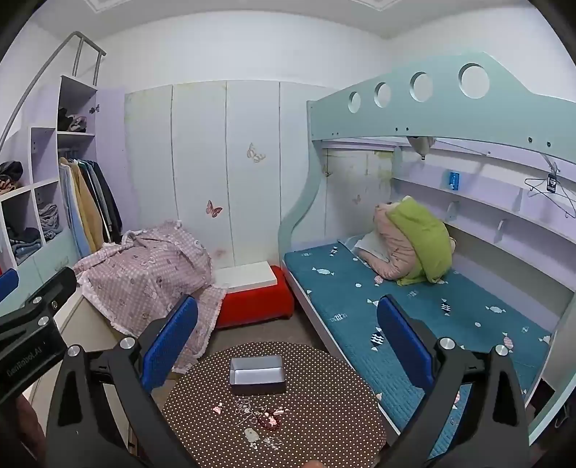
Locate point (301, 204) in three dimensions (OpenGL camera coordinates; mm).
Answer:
(105, 238, -1777)

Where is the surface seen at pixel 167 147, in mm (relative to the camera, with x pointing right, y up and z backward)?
(-848, 614, -1336)

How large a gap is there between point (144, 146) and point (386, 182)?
209.1cm

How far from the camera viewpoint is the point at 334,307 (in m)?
1.226

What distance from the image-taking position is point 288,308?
5.477 ft

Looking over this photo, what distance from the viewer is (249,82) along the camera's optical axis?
134.9cm

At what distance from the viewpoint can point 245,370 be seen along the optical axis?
0.504m

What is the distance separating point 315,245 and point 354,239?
0.348m

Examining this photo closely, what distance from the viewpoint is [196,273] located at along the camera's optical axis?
52.97 inches

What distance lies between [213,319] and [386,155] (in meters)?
2.002

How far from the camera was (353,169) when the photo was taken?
1818 millimetres

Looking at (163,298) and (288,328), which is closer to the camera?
(163,298)

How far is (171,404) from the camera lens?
0.419 metres

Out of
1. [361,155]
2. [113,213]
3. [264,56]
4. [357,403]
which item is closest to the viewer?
[357,403]

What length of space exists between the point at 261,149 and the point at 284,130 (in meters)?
0.227

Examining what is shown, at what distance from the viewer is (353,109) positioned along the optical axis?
3.473ft

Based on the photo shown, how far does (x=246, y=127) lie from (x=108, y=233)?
120.3 centimetres

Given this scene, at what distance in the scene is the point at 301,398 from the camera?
474 millimetres

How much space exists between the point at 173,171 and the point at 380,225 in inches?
60.47

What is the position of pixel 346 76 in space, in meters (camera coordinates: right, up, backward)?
(0.508, 1.355, -1.532)

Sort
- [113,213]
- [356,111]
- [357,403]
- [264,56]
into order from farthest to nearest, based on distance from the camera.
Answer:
[264,56]
[113,213]
[356,111]
[357,403]

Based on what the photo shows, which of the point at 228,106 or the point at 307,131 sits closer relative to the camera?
the point at 228,106

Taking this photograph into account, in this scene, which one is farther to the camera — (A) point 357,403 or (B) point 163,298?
(B) point 163,298
